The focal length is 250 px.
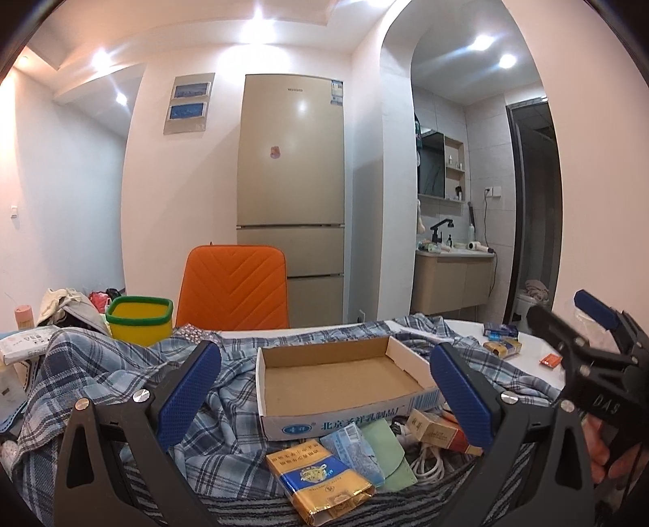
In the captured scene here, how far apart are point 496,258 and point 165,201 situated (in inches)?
98.91

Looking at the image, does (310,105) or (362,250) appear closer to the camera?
(310,105)

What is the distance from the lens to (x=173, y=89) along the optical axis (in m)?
1.202

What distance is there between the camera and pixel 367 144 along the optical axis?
1445 mm

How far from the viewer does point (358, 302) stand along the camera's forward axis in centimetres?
170.0

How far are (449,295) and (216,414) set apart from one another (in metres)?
1.655

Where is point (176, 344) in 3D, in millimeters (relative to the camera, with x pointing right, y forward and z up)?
(-267, 384, -135)

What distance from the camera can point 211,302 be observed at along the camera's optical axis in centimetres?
71.7

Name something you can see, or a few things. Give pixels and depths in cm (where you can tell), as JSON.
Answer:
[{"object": "blue plaid shirt", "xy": [122, 377], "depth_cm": 15.2}, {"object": "cluttered worktop", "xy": [540, 360]}, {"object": "green pouch", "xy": [387, 450], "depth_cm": 19.9}, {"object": "blue-and-gold packet", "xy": [321, 483], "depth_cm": 13.8}, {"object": "white cable", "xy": [426, 466]}, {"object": "shallow cardboard box", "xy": [341, 377], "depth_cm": 37.6}]

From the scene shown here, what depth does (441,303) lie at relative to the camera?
1.561 meters

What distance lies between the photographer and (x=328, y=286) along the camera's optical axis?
124.7 cm

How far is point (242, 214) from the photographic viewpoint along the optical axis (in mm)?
1073

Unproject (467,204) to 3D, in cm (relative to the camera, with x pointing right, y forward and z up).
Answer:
(135.7, 200.0, 62.4)

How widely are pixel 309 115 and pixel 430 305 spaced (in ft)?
4.424

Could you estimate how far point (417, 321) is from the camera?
583 mm

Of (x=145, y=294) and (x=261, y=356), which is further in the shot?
(x=145, y=294)

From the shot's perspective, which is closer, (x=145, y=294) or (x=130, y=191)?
(x=130, y=191)

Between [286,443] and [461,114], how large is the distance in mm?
2790
